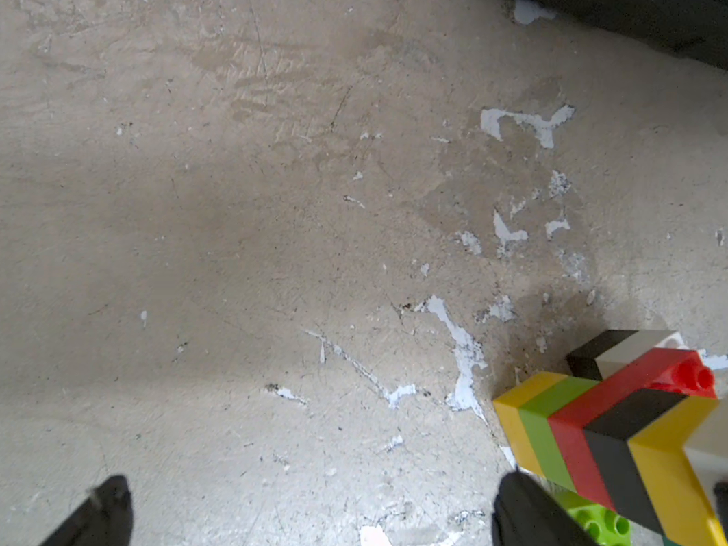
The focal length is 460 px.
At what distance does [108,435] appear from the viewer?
180 mm

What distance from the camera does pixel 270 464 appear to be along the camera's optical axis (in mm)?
200

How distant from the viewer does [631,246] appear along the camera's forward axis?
27.0 cm

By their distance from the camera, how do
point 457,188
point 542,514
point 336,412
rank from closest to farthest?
point 542,514 → point 336,412 → point 457,188

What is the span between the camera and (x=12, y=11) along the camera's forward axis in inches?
7.08

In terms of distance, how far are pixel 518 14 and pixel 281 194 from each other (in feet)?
0.562

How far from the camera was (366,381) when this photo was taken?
0.216 m

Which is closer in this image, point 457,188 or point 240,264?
point 240,264

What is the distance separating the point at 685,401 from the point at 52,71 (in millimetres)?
267

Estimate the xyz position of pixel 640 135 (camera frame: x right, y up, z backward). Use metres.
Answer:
(0.160, 0.076, -0.281)

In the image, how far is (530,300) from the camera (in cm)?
24.7

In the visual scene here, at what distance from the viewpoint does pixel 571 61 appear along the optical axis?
0.270 metres

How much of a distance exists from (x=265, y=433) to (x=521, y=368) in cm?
12.9

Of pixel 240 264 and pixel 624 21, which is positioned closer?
pixel 240 264

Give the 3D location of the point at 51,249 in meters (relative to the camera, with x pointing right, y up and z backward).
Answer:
(-0.129, 0.009, -0.179)

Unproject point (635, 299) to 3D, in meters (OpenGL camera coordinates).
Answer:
(0.147, -0.012, -0.268)

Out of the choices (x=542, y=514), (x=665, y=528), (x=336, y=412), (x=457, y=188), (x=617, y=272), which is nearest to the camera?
(x=542, y=514)

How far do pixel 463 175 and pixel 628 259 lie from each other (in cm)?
10.6

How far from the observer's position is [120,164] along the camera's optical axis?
0.621 feet

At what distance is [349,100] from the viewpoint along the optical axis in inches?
8.87

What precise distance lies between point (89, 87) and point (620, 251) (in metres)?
0.280

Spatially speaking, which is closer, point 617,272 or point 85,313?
point 85,313

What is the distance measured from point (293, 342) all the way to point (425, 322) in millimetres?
65
